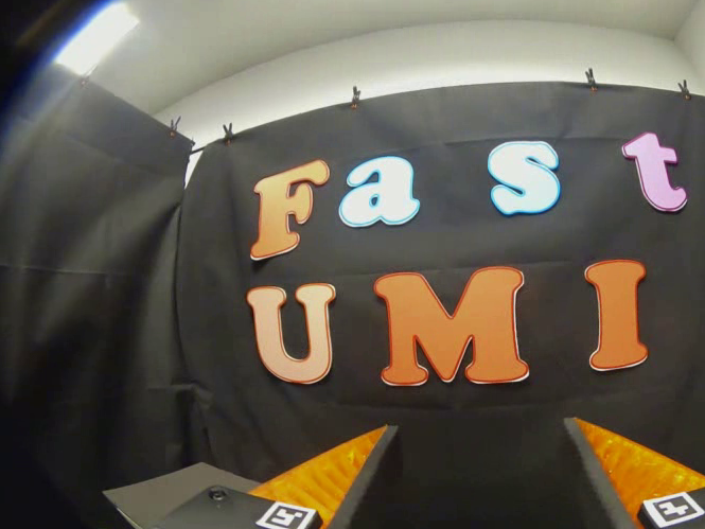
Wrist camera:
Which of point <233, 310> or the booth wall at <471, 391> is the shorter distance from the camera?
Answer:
the booth wall at <471, 391>
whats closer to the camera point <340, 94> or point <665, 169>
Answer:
point <665, 169>
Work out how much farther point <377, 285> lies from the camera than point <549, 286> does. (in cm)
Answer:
17.5 centimetres
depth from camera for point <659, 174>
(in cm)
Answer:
69.9 centimetres
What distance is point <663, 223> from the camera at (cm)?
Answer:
66.5 centimetres
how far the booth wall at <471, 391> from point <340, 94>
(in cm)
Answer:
140.4 centimetres
